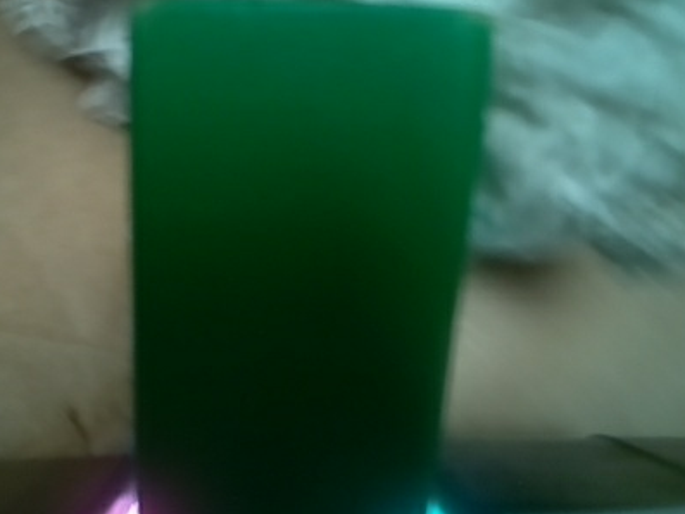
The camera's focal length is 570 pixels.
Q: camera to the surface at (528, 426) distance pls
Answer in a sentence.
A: From the viewpoint of this photo, the surface at (528, 426) is 7.4 cm away.
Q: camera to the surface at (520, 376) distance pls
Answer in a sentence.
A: From the viewpoint of this photo, the surface at (520, 376) is 7.4 cm away.
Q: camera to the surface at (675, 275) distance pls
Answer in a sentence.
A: From the viewpoint of this photo, the surface at (675, 275) is 7.8 cm away.
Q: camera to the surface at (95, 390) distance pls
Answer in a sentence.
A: From the viewpoint of this photo, the surface at (95, 390) is 6.5 cm away.
